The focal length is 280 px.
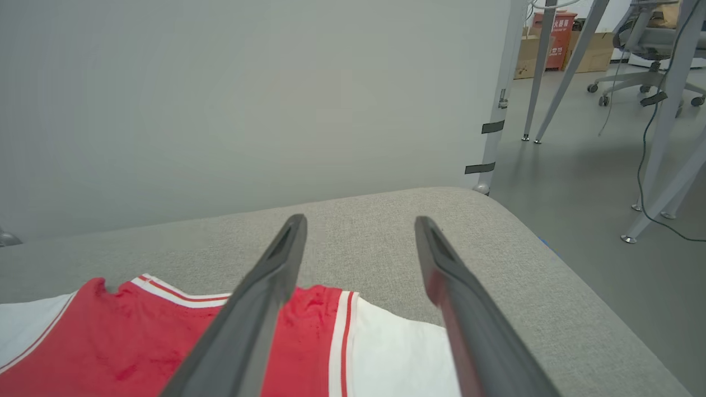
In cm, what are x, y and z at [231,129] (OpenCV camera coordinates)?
(-23.2, -13.2, 52.1)

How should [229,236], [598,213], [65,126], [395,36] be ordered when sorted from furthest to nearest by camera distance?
1. [598,213]
2. [65,126]
3. [395,36]
4. [229,236]

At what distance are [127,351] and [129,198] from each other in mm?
501

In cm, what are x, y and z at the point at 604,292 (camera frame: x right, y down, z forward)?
(62.2, 23.1, 65.9)

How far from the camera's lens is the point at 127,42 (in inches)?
16.88

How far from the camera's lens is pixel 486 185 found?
25.09 inches

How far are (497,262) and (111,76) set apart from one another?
2.152 ft

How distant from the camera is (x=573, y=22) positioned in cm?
237.1

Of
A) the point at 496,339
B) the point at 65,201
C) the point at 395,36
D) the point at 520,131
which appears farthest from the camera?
the point at 520,131

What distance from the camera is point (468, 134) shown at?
55.9cm

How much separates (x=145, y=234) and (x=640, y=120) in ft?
7.495

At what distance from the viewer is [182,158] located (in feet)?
1.797

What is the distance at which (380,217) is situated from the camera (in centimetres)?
36.3

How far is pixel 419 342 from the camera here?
8.48 inches

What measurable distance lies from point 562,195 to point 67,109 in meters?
1.423

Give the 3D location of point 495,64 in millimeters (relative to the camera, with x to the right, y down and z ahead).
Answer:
(255, -239, 487)

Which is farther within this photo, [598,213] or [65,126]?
[598,213]

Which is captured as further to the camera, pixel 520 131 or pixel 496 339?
pixel 520 131

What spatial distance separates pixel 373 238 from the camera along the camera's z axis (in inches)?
12.88

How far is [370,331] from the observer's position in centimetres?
22.4

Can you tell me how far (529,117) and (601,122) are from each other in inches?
19.21

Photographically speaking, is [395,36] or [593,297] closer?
[593,297]

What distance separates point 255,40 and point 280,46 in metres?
0.041
